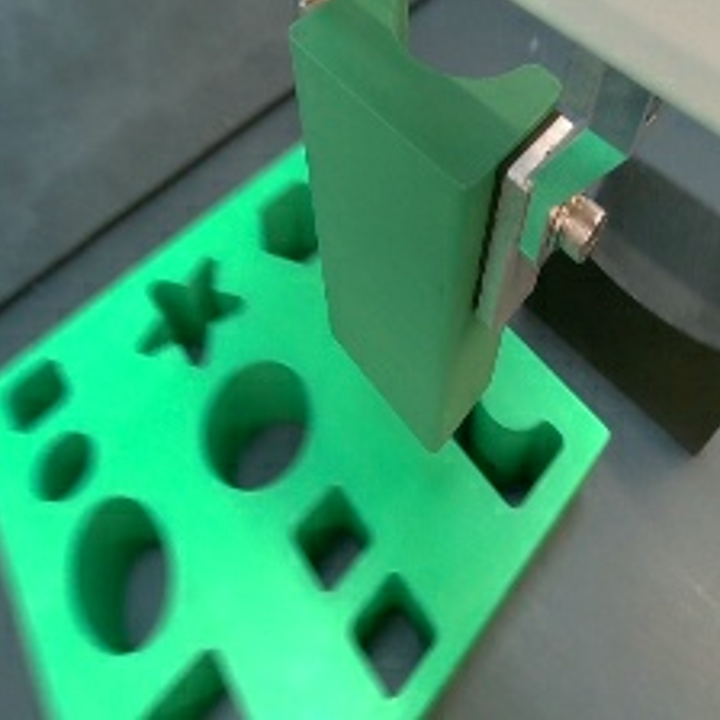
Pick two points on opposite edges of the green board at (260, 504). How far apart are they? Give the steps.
Real span ≈ 23.4 cm
Edge pixels: (75, 319), (441, 685)
Span in the image = sqrt((441 - 75)^2 + (685 - 319)^2) = 518 px
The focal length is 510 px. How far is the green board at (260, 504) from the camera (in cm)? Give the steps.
Distance from the camera = focal length * real span / span in the image = 510 * 23.4 / 518 = 23.0 cm
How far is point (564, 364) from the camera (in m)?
0.312
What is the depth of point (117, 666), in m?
0.196
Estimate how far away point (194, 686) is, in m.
0.207
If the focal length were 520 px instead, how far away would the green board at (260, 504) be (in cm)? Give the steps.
Distance from the camera = focal length * real span / span in the image = 520 * 23.4 / 518 = 23.5 cm
